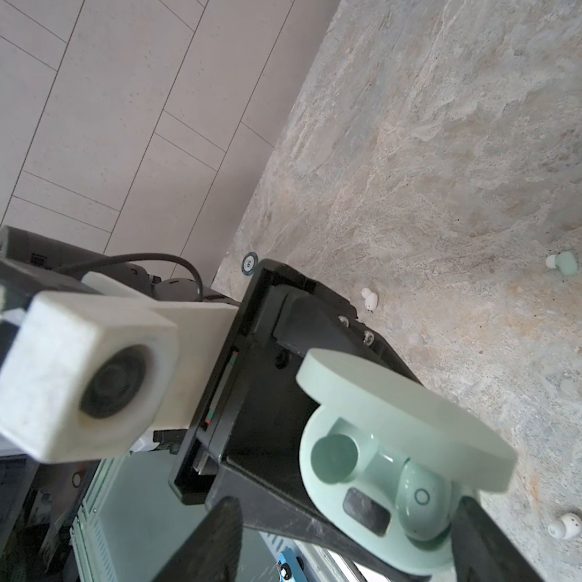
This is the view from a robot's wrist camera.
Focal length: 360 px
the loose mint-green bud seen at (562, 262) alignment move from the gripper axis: Right: 21.2 cm; down: 2.4 cm.
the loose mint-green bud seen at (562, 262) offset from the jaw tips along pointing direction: 25.5 cm.
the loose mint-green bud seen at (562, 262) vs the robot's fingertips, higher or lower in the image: Higher.
